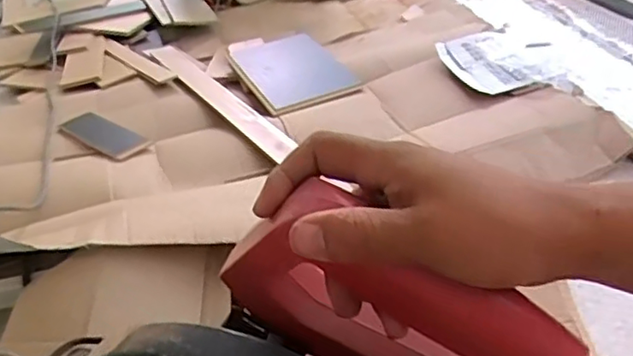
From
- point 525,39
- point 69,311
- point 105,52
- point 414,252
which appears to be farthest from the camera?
point 105,52

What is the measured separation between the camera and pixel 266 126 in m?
1.10

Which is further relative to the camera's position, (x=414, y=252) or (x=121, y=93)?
(x=121, y=93)

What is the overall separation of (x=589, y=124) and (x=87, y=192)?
81.0 cm

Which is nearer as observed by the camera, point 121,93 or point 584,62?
point 584,62

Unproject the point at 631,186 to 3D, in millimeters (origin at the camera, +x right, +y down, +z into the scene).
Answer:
(153, 4, 299)

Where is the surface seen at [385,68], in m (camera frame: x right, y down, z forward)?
(0.147, -0.232, 1.314)

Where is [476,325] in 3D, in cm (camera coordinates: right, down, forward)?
(7.6, 7.0, 29.3)

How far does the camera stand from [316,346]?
1.237 feet

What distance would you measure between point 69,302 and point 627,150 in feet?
2.67

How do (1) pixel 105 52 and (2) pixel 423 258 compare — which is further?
(1) pixel 105 52

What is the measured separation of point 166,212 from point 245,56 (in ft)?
1.73

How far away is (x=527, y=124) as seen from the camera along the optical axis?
0.99 meters

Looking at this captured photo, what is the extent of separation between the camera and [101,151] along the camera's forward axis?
1.08 metres

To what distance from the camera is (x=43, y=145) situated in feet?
3.61

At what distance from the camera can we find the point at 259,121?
1118mm

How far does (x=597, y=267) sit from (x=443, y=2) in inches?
49.62

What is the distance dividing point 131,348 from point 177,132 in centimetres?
87.3

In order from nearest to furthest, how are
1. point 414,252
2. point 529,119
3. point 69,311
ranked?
point 414,252 < point 69,311 < point 529,119

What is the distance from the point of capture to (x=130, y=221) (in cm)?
80.6

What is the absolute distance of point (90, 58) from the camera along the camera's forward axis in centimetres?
139.9

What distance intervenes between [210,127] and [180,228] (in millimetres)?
357

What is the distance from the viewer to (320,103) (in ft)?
3.69
